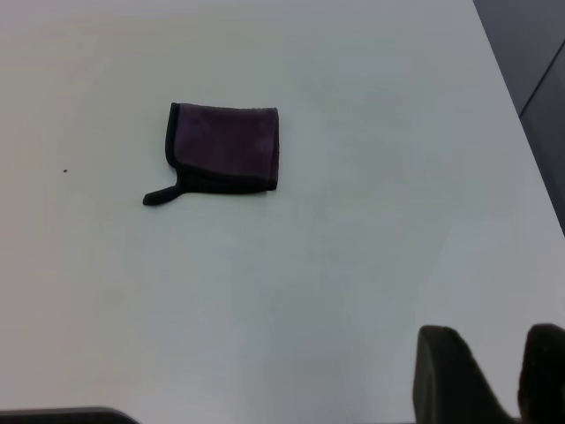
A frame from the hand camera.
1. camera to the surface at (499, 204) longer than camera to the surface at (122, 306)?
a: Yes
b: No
a
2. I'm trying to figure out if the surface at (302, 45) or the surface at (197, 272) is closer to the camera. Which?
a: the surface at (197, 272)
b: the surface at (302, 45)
a
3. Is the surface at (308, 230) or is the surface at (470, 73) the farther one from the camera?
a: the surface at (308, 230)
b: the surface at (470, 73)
b
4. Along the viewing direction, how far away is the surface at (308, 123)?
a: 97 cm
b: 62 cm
b
